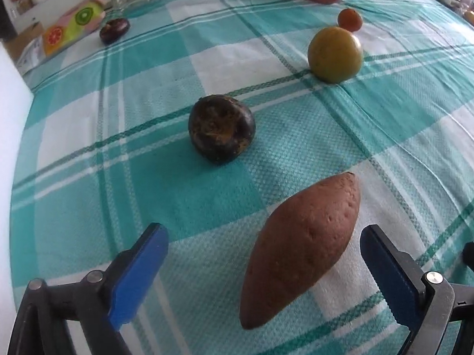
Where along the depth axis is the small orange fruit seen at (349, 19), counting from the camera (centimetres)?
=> Around 25.1 centimetres.
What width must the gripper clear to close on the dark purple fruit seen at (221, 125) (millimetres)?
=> Around 43 millimetres.
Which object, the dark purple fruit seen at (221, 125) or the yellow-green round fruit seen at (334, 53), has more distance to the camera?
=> The yellow-green round fruit.
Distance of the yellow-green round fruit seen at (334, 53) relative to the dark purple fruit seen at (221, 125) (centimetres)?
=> Around 11.0 centimetres.
